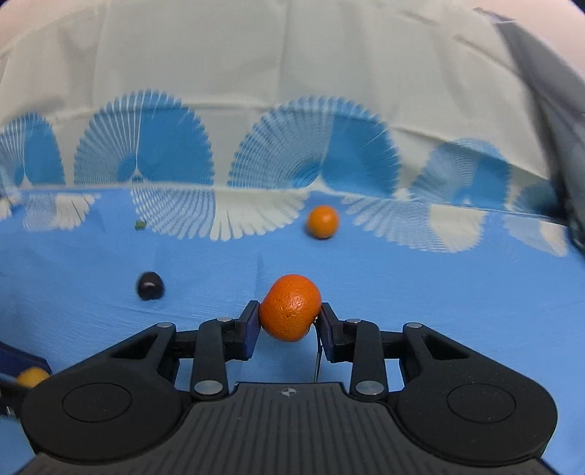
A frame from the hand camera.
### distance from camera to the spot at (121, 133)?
approximately 13.9 inches

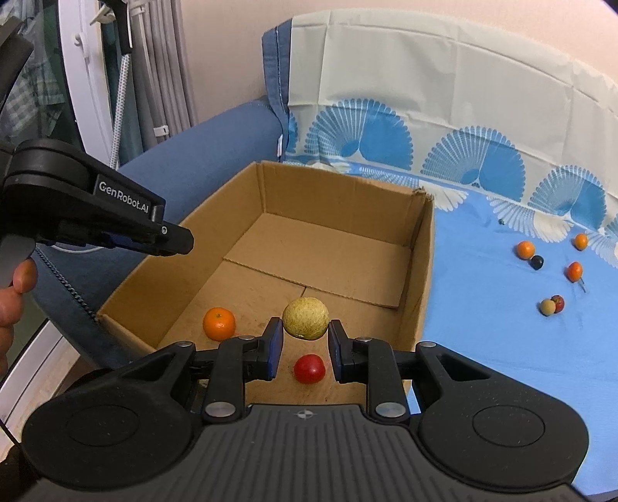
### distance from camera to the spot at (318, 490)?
approximately 1.4 inches

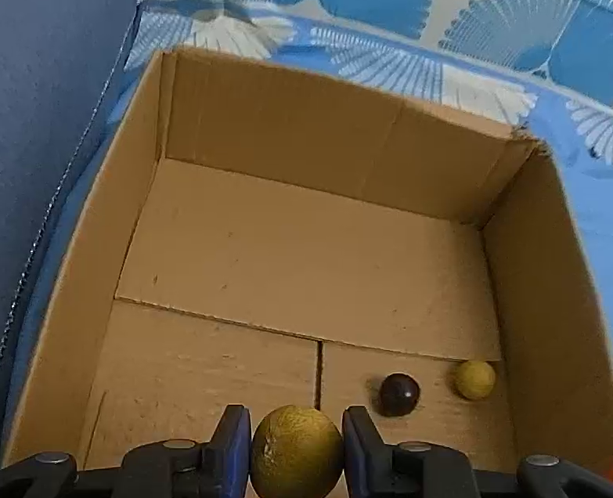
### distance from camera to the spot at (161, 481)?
approximately 3.3 inches

